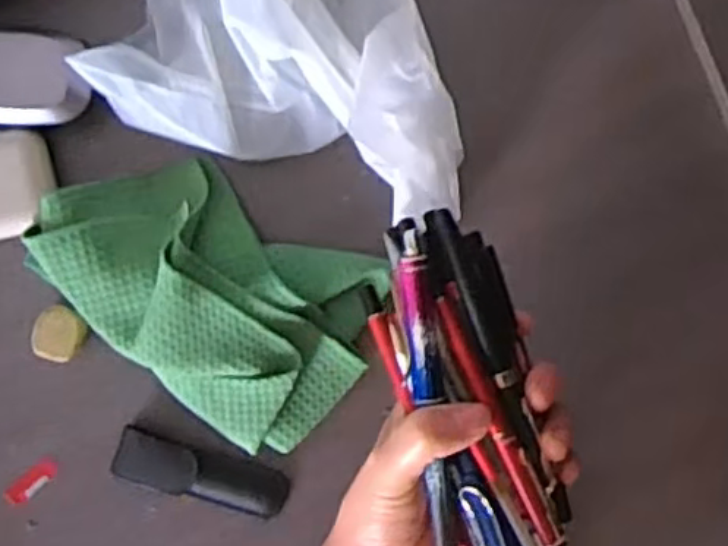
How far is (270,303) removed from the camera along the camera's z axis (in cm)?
46.3

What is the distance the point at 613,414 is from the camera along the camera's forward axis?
1.763 feet

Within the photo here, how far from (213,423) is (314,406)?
0.185ft

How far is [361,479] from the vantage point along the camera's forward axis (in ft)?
1.345

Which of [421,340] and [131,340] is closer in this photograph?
[421,340]

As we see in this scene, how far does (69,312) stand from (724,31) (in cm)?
38.4

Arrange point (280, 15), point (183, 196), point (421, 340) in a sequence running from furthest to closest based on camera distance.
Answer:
point (183, 196)
point (280, 15)
point (421, 340)

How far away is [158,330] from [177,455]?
0.084m

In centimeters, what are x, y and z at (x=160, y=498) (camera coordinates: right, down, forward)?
(-11.8, 13.1, 51.2)

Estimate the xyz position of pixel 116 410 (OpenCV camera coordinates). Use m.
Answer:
(-0.143, 0.079, 0.512)

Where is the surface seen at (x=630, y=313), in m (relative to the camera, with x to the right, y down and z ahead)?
(0.157, 0.024, 0.529)

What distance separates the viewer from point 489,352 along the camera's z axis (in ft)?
1.296

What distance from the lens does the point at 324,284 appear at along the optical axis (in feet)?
1.590

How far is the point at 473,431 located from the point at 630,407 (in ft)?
0.621

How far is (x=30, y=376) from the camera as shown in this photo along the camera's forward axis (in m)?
0.509

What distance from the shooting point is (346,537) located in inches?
16.66

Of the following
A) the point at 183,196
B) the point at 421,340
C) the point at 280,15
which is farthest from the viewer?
the point at 183,196

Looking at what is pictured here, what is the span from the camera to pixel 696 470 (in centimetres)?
53.3

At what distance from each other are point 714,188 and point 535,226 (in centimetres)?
10.0

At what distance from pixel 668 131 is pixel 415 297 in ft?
0.686

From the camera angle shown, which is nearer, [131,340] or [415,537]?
[415,537]

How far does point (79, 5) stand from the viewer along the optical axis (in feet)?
1.586
